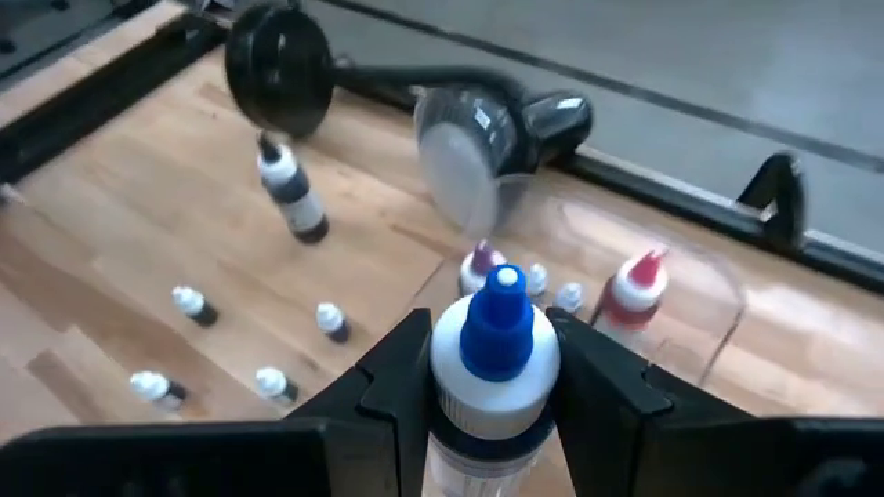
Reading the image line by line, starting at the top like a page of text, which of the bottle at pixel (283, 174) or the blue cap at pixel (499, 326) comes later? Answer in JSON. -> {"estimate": "the blue cap"}
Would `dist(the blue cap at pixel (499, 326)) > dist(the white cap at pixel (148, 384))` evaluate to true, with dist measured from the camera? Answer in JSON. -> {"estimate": "no"}
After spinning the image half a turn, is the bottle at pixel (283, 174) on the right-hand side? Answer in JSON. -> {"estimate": "yes"}
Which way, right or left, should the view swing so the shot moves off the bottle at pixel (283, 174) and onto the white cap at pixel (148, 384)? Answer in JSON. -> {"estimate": "left"}
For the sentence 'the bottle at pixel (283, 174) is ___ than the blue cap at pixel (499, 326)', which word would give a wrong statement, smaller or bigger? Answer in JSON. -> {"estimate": "smaller"}
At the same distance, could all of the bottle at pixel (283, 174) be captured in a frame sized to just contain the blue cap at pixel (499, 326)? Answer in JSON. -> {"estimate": "no"}
